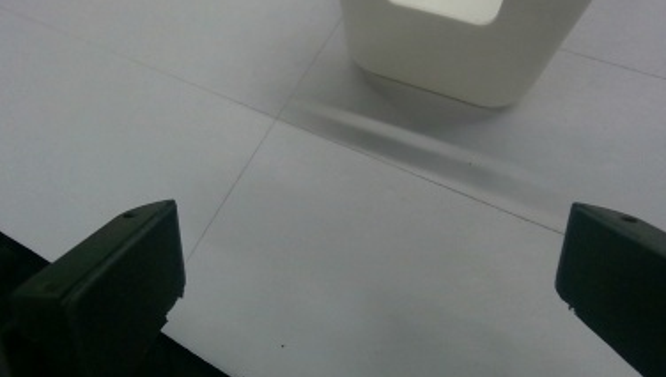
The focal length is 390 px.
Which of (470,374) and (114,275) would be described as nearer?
(114,275)

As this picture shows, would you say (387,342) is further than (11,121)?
No

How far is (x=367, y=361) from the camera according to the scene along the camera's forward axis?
0.148m

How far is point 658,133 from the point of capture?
6.74 inches

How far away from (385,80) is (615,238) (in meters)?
0.139

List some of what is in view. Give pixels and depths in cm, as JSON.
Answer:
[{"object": "bin", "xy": [454, 62], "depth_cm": 15.7}]

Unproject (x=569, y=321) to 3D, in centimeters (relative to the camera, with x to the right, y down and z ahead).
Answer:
(9.1, 5.1, 14.6)

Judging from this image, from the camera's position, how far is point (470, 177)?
0.563ft

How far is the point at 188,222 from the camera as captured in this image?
17.8cm

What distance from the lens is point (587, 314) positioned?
0.275 ft

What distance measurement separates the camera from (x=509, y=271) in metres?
0.155

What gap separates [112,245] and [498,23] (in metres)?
0.130

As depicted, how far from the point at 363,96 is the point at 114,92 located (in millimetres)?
136

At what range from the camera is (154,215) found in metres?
0.081

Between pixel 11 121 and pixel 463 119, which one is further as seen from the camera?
pixel 11 121

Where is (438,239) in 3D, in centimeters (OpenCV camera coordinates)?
(4.5, 2.2, 16.3)

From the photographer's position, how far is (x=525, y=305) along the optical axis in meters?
0.150
